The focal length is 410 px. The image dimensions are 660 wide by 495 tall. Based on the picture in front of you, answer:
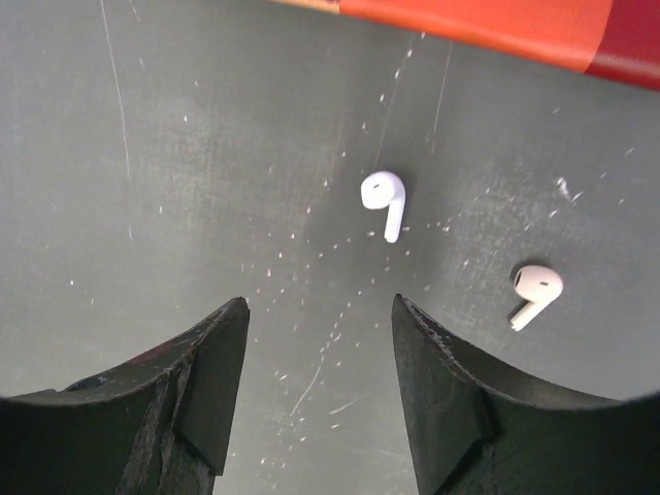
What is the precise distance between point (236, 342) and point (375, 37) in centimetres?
12.9

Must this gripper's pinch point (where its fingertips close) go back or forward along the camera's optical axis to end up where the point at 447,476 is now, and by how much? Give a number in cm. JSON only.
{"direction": "back", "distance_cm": 6.5}

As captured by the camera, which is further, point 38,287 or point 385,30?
point 38,287

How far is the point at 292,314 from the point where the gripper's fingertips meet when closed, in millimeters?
61

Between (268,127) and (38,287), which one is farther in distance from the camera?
(38,287)

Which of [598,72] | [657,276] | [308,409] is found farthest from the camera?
[308,409]

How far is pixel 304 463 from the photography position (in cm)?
23.6

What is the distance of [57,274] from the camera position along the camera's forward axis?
231mm

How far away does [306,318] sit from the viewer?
206 millimetres

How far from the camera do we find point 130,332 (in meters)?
0.233

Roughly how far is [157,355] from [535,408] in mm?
76

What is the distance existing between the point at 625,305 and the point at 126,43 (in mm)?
250

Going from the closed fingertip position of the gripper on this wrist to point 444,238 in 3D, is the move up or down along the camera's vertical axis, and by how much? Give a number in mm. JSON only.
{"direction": "up", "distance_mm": 26}

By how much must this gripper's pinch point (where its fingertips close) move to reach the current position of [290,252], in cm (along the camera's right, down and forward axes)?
(-1.5, -2.0, 4.8)

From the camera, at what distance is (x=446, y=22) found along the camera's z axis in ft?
0.482

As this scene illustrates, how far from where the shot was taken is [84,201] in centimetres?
21.3

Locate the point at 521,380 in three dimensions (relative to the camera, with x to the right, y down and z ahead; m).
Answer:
(0.037, 0.025, 0.077)

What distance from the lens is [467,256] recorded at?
0.180 metres

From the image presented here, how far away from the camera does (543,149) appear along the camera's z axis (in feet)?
0.527

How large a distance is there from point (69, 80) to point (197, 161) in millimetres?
74

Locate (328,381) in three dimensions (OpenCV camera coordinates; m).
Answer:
(-0.001, 0.069, 0.215)

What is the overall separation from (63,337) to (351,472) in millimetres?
191

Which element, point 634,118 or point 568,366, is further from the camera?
point 568,366

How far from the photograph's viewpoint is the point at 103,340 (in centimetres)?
23.9

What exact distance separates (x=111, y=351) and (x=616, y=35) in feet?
0.933

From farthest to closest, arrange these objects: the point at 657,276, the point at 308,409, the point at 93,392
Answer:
the point at 308,409 > the point at 657,276 > the point at 93,392

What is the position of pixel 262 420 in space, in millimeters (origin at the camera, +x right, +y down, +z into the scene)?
(-39, 98, 232)
